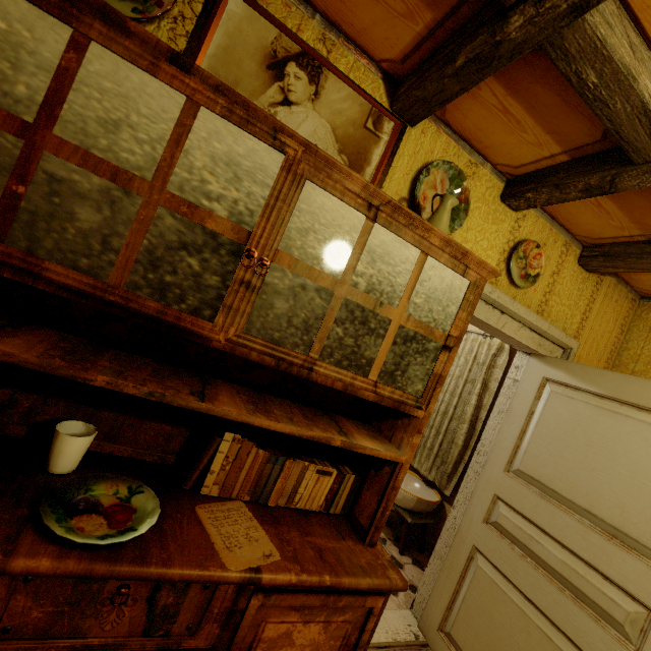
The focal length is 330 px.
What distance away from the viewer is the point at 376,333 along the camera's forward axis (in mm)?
1194

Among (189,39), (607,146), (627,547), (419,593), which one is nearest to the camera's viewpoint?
(189,39)

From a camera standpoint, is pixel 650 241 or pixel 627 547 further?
pixel 650 241

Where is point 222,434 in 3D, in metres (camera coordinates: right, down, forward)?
(-0.40, 0.42, 1.25)

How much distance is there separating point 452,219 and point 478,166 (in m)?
0.35

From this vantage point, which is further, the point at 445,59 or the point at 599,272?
the point at 599,272

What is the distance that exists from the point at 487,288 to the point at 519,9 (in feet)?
3.99

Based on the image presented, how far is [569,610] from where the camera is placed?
5.42ft

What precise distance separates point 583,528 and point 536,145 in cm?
198

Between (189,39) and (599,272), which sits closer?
(189,39)

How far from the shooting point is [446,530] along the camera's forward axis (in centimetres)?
240

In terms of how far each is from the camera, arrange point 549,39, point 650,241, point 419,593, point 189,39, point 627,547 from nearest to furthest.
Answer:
point 549,39 → point 189,39 → point 627,547 → point 650,241 → point 419,593

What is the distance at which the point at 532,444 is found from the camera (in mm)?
2082

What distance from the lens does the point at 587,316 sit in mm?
2383

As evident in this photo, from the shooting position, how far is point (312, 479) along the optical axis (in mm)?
1392

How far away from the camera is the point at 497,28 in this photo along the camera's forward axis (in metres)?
1.04

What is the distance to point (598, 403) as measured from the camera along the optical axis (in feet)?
6.13

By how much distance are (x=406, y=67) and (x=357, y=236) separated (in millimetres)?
956

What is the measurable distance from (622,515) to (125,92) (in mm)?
2601

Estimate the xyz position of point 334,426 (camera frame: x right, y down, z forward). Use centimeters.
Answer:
(4, 41, 133)

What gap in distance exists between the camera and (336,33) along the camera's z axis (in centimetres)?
142

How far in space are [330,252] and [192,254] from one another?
427 millimetres

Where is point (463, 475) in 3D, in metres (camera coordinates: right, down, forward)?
(1.41, 1.54, 3.34)
